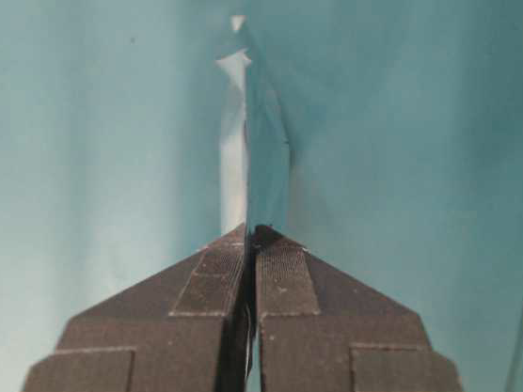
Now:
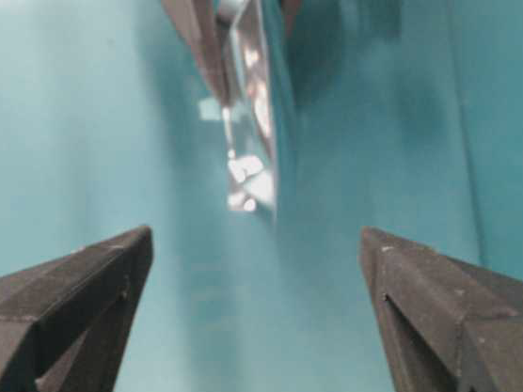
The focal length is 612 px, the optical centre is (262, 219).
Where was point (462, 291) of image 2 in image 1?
on the gripper
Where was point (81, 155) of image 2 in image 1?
[67, 179]
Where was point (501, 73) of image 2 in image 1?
out of view
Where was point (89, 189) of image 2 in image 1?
[73, 220]
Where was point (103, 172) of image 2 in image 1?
[92, 204]
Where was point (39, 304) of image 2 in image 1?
on the gripper
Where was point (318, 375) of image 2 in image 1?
out of view
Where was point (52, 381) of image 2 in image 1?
on the gripper
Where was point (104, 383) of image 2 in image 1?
on the gripper
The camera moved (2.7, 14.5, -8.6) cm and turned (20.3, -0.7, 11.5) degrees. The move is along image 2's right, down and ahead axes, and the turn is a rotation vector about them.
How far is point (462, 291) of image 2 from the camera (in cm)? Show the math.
Match in image 1: it moves with the camera, so can't triangulate
Estimated depth ≈ 10.1 cm
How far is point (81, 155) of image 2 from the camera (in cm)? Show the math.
Match in image 1: (67, 179)
Lens distortion: small
Corrected for the turn = (67, 179) rotated by (-20.3, 0.7, -11.5) degrees = (84, 441)
Disparity in y = 441 - 155 = 286 px
Pixels from centre = 441 - 219 = 222 px
Depth = (focal length × move down - pixels from centre × move ahead) / disparity = (612 × 14.5 - 222 × (-8.6)) / 286 = (8874 - (-1909.2)) / 286 = 10783.2 / 286 = 37.7 cm
